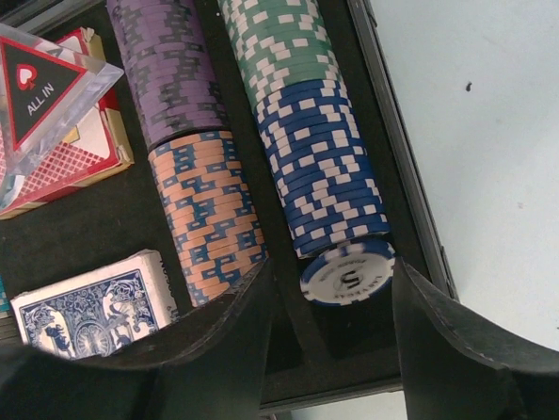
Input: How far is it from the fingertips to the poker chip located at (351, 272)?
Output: That's about 0.5 in.
